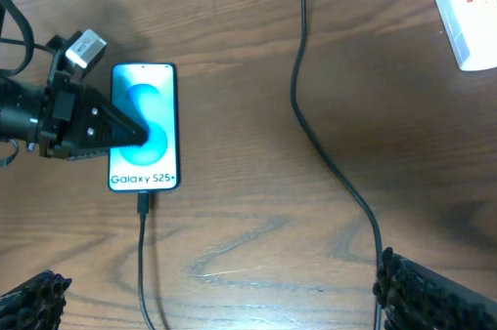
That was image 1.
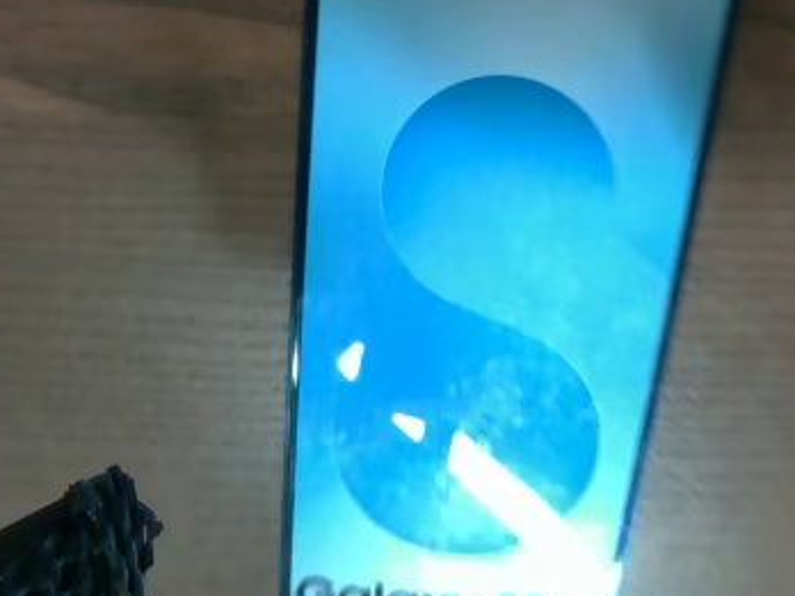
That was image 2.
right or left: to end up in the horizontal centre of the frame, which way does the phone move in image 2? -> left
